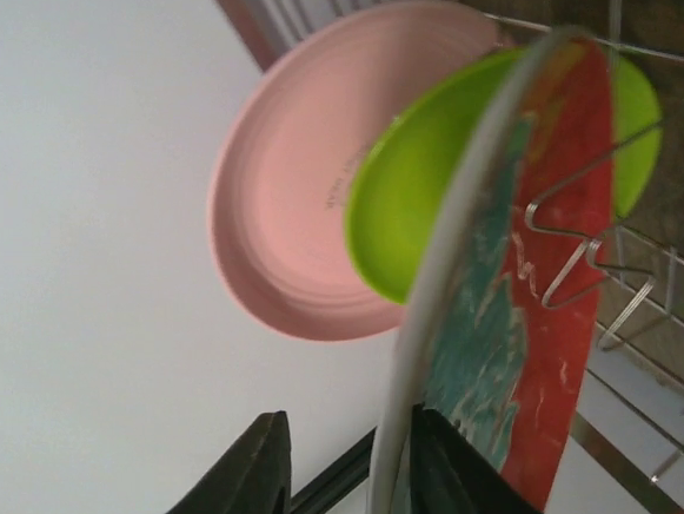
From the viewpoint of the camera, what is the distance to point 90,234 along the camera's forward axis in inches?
12.37

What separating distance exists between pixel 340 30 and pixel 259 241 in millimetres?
109

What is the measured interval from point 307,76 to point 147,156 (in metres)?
0.161

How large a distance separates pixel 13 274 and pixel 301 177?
21.7 cm

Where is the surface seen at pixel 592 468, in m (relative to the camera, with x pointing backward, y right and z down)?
(-0.430, 0.241, 0.203)

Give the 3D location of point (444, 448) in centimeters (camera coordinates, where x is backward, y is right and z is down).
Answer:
(-7.2, 1.6, 3.0)

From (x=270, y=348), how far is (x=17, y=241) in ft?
0.706

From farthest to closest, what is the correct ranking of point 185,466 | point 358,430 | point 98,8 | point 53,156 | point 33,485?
point 358,430, point 185,466, point 33,485, point 53,156, point 98,8

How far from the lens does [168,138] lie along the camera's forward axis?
31.0cm

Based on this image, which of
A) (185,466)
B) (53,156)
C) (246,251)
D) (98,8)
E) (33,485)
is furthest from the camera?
(185,466)

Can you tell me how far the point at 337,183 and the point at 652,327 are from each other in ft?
0.872

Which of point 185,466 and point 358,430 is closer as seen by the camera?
point 185,466

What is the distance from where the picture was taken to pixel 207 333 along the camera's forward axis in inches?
15.35

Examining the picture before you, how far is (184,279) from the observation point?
1.178ft

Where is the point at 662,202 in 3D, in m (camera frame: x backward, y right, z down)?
(-0.241, 0.170, -0.029)

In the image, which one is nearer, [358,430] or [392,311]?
[392,311]

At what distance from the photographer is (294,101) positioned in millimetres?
204

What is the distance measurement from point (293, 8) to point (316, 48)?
0.134 m

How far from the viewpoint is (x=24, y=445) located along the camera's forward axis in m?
0.362

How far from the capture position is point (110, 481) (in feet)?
1.361

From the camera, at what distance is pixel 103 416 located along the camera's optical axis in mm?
381

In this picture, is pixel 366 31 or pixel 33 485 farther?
pixel 33 485

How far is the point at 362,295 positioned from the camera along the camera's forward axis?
0.283 meters
